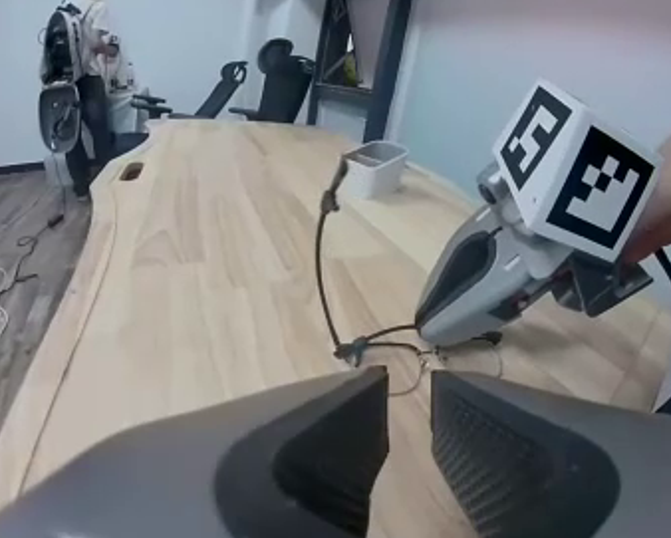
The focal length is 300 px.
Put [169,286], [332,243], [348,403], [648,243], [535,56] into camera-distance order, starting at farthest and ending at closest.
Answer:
[535,56], [332,243], [169,286], [648,243], [348,403]

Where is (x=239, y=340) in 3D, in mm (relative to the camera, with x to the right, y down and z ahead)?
(-76, 56, 238)

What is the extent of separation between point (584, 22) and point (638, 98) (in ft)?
1.036

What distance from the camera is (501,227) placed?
185mm

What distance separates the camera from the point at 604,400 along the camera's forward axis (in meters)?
0.188

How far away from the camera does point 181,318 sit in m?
0.249

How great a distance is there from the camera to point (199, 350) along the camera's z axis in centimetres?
22.5

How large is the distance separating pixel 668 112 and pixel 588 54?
1.027ft

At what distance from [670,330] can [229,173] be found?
779mm

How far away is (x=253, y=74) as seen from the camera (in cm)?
239.0

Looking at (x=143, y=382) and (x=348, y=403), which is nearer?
(x=348, y=403)

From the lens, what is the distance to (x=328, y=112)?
85.09 inches

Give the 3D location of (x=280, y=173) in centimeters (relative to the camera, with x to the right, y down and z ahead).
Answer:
(-11.7, -19.3, 60.4)

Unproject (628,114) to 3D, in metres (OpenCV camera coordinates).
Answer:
(0.809, -0.424, 0.515)

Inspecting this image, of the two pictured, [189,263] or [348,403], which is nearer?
[348,403]

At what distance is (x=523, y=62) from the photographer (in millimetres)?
767

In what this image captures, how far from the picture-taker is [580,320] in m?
0.279

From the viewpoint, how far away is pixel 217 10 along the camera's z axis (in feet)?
7.613

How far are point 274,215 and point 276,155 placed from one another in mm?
374

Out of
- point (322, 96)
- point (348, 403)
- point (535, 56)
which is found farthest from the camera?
point (322, 96)

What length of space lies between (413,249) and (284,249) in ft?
0.552

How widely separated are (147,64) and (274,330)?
11.126ft
